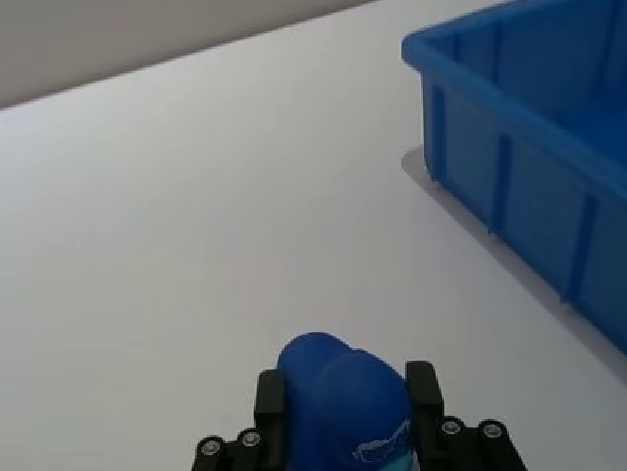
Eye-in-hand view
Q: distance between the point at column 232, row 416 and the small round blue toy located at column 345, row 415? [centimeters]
roughly 6.5 centimetres
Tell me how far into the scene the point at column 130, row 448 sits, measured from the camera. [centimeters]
roughly 20.4 centimetres
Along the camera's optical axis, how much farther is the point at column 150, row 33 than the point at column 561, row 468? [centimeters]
roughly 24.3 centimetres
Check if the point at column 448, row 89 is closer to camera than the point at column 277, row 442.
no
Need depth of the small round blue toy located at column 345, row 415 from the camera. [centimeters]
roughly 15.9 centimetres
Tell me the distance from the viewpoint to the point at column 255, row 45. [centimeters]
roughly 42.9 centimetres
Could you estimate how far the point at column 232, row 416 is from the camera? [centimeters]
roughly 21.0 centimetres
